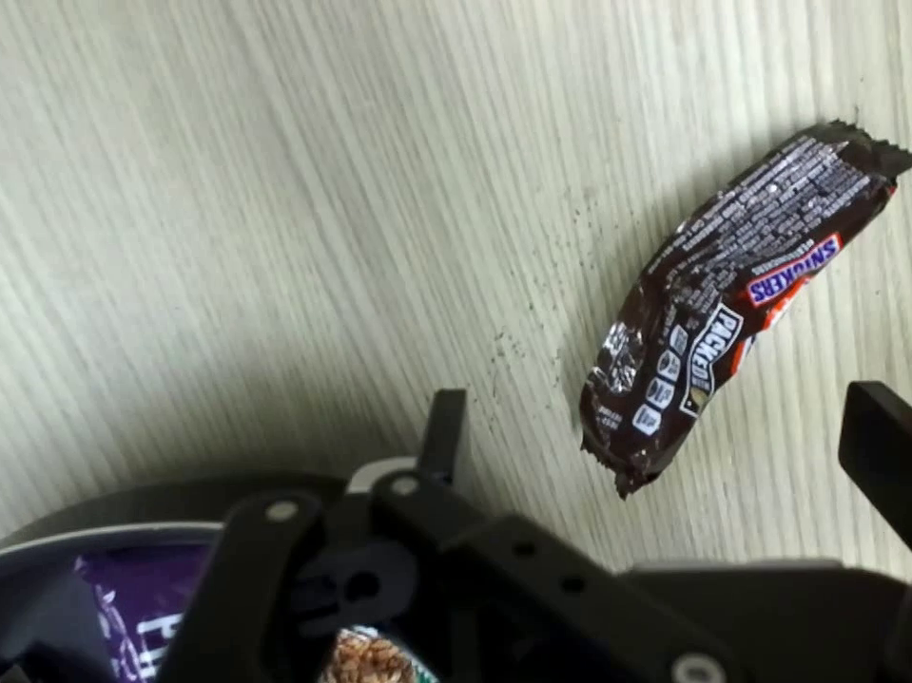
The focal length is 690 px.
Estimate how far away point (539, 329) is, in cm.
22.4
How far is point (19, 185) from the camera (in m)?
0.202
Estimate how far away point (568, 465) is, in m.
0.240
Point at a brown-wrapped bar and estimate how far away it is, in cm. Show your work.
Position in the image: (724, 276)
Opposite edges: (586, 449), (855, 127)
Apparent span = sqrt((855 - 586)^2 + (449 - 127)^2) = 420 px
True span: about 12.3 cm
Depth = focal length * true span / apparent span = 690 * 12.3 / 420 = 20.2 cm
